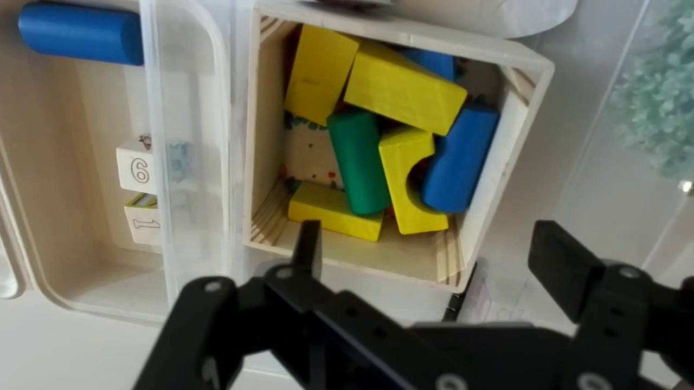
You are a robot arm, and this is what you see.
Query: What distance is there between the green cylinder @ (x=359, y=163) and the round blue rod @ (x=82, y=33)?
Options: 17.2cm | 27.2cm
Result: 17.2cm
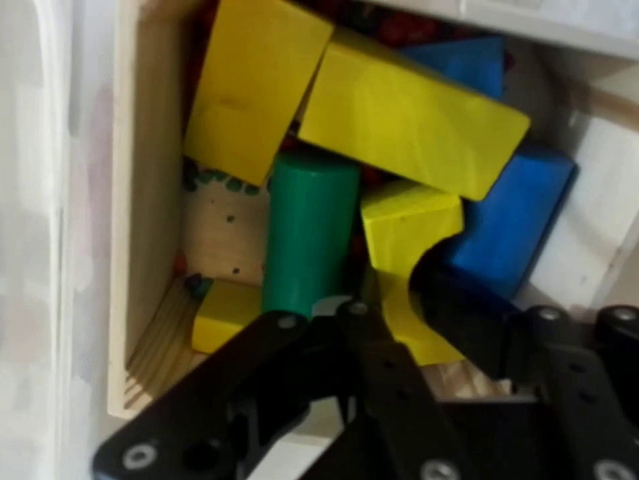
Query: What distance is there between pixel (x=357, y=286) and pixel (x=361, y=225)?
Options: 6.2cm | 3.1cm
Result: 3.1cm
